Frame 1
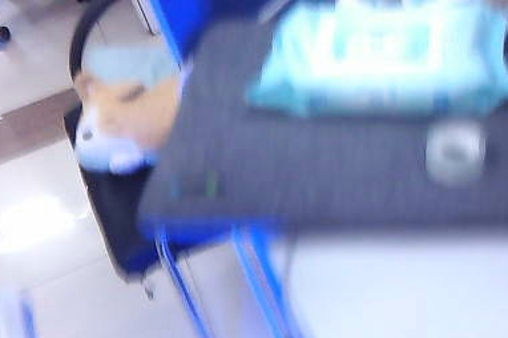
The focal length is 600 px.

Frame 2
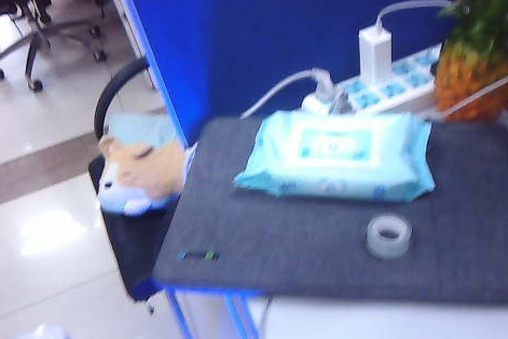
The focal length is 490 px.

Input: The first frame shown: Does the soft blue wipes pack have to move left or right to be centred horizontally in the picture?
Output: Left
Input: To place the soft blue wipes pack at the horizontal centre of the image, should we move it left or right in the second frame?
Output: Left
